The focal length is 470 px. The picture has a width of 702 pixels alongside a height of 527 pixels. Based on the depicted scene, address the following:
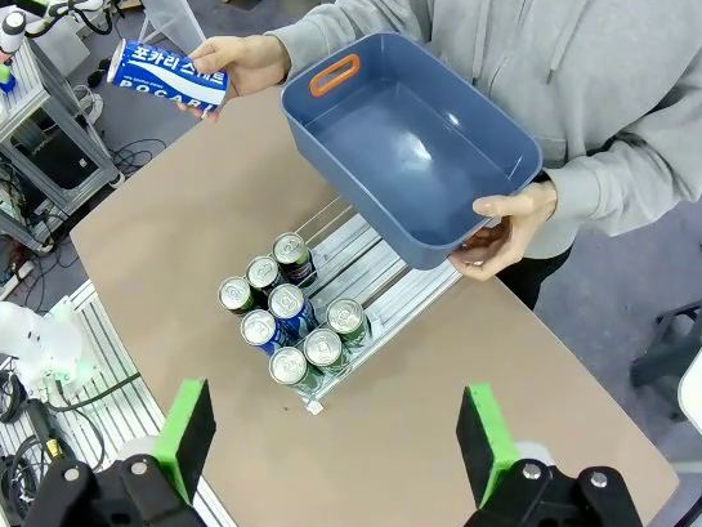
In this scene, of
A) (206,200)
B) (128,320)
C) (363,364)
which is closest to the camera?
(363,364)

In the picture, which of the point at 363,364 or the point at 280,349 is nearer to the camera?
the point at 280,349

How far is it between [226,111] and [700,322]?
1490 millimetres

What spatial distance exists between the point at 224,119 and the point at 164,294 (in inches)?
16.41

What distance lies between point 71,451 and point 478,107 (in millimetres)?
1066

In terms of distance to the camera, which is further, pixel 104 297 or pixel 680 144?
pixel 104 297

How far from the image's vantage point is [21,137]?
6.098 ft

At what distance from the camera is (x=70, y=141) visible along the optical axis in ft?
6.228

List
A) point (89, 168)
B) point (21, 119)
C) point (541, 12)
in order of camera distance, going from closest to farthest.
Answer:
point (541, 12), point (21, 119), point (89, 168)

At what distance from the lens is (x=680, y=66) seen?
36.8cm

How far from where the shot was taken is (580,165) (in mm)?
496

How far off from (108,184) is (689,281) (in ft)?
8.747

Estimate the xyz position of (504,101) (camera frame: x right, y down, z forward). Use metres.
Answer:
(0.205, -0.214, 0.567)

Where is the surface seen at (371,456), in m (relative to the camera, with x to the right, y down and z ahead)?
(0.035, 0.302, 0.684)

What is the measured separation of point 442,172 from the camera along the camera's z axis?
59.4cm

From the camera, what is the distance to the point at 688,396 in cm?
63.9

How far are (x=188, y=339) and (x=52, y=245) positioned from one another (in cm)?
164.4

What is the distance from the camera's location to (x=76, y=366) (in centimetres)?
92.6

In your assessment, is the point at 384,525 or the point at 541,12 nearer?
the point at 541,12

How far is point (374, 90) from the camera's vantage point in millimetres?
630

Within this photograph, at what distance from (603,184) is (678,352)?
109.1 cm

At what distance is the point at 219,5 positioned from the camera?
2.524 metres

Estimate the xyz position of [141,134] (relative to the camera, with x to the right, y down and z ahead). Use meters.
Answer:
(-1.087, -0.675, 2.178)
